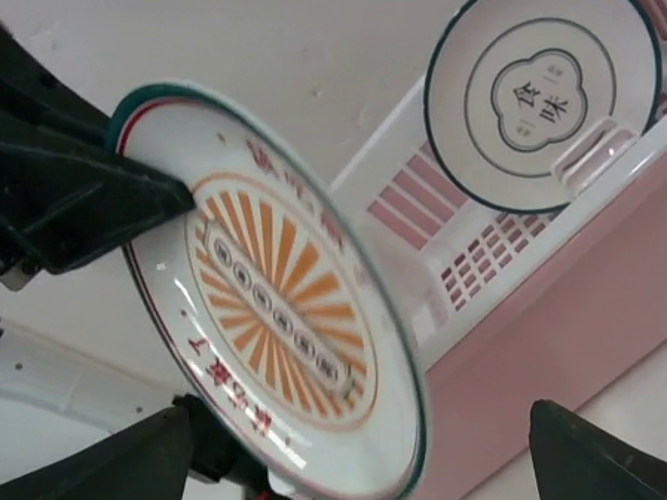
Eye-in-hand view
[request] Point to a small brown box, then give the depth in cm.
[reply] Not in the image
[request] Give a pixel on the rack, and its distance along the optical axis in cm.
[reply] 645,276, 33.1 cm
